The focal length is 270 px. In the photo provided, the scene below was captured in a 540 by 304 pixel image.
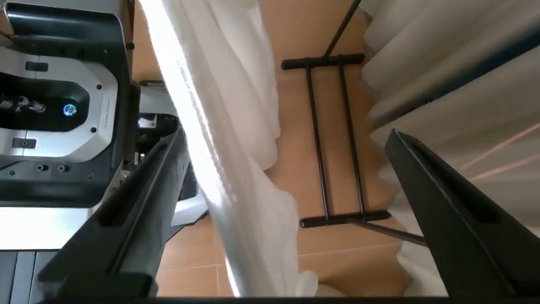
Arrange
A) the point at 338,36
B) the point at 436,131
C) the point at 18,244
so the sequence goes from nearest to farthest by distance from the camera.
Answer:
1. the point at 18,244
2. the point at 436,131
3. the point at 338,36

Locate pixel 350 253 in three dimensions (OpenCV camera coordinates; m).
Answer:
(0.371, 0.454, 1.209)

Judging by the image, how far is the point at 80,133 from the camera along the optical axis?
35.7 centimetres

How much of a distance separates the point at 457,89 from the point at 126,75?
88.2 cm

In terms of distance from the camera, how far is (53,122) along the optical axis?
0.36 metres

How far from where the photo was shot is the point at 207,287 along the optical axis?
119.2 cm

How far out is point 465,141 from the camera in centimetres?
80.7

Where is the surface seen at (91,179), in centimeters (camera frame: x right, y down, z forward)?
(-24.0, 3.7, 36.6)

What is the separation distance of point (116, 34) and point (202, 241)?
39.94 inches

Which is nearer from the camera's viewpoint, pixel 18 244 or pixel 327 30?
pixel 18 244

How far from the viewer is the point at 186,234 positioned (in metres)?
1.21

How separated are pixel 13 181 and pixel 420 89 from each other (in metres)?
1.07

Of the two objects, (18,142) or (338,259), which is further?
(338,259)

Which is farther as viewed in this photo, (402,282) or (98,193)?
(402,282)

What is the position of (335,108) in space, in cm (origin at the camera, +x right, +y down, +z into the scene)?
(31.0, -20.1, 124.5)

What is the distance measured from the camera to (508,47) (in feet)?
1.96

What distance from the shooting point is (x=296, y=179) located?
1.22m

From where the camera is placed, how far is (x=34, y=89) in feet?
1.19

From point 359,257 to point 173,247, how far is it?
83.4 centimetres

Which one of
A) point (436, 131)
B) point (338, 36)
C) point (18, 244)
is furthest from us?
point (338, 36)

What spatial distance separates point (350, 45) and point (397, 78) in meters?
0.32

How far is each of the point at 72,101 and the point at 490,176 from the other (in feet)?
3.07

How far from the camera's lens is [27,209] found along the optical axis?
325mm
